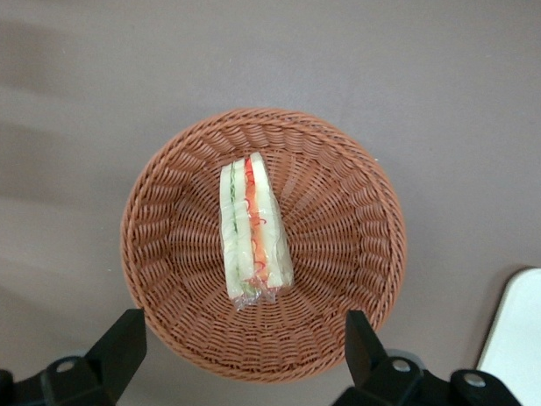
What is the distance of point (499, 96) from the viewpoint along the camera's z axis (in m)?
0.367

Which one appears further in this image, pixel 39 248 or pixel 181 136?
pixel 39 248

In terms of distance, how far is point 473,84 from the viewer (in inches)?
14.40

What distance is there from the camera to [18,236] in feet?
1.350

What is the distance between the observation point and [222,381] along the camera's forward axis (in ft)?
1.417

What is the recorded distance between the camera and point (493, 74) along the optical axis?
36.4 cm

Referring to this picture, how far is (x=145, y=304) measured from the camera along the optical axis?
0.361 m

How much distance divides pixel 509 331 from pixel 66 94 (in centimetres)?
58.9

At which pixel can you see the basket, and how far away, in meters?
(341, 255), 0.386 meters

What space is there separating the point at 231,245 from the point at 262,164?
9.2 centimetres

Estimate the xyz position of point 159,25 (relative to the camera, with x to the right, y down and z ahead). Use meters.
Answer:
(-0.120, -0.191, 0.368)

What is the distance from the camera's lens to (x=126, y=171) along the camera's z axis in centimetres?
39.5

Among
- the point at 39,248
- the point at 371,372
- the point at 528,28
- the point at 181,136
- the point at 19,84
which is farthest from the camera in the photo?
the point at 39,248

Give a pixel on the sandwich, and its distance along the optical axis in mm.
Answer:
(252, 232), 294 mm

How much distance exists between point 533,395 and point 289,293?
1.092ft

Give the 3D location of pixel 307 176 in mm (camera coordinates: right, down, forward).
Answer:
(40, -29, 372)

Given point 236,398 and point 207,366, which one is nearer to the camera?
point 207,366

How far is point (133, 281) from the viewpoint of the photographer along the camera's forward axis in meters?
0.362

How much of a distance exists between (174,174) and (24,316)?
0.281 m
